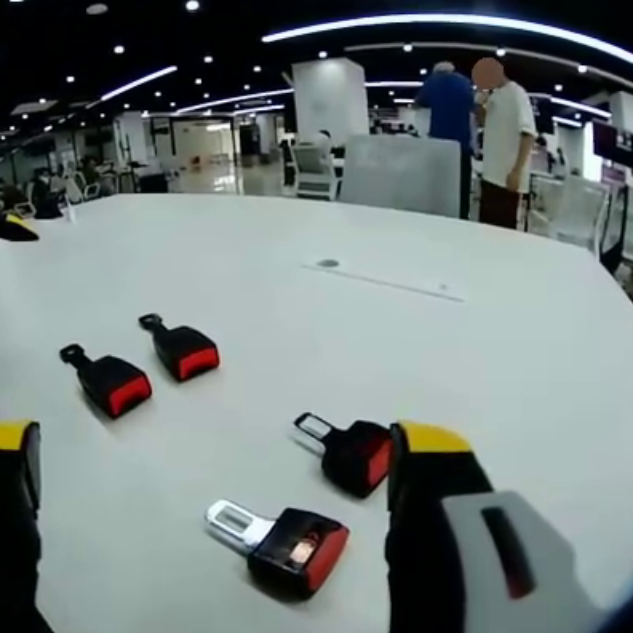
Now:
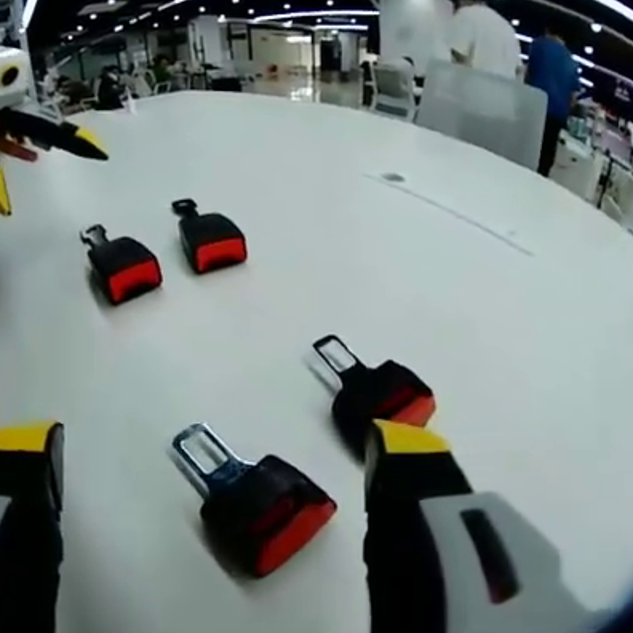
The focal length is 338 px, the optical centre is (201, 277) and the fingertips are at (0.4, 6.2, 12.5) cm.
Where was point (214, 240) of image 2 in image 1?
[192, 352]
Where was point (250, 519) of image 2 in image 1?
[286, 557]
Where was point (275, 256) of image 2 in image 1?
[241, 356]
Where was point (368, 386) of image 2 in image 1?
[346, 443]
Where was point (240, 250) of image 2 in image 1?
[214, 357]
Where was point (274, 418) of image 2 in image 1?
[277, 484]
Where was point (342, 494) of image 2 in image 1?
[352, 523]
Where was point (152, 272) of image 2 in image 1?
[143, 386]
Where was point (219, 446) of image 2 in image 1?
[242, 514]
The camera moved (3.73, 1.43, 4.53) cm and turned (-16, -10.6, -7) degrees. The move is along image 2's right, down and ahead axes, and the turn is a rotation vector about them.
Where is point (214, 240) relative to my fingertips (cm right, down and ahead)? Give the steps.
Match in image 1: (192, 352)
Lens distortion: small
Corrected for the turn = (192, 352) rotated by (16, 10.6, 7) degrees = (251, 259)
Parallax in x = 251 - 214 = 37 px
Pixels from centre = 251 - 201 = 50 px
Depth = (focal length × move right - pixels from centre × move ahead) / parallax = (338 × 3.73 - 50 × 4.53) / 37 = (1260.74 - 226.5) / 37 = 1034.24 / 37 = 28.0 cm
Right of the camera = (x - centre x) × depth / focal length = (214 - 201) × 28.0 / 338 = 1.1 cm
Down from the camera = (y - centre y) × depth / focal length = (240 - 277) × 28.0 / 338 = -3.1 cm
From the fingertips = (right, down, depth) - fingertips = (1.1, -3.1, 28.0) - (0.4, 6.2, 12.5) = (0.7, -9.3, 15.5) cm
Would the fingertips close on that exact spot? no
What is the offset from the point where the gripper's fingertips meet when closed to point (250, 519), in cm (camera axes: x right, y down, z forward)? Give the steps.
Match in image 1: (286, 557)
Lens distortion: too large to triangulate
Depth ≈ 11.3 cm
Right of the camera ≈ 2.0 cm
Down from the camera ≈ 10.1 cm
From the fingertips = (right, down, depth) - fingertips = (2.0, 10.1, 11.3) - (0.4, 6.2, 12.5) = (1.6, 3.9, -1.2) cm
Would the fingertips close on that exact spot? no
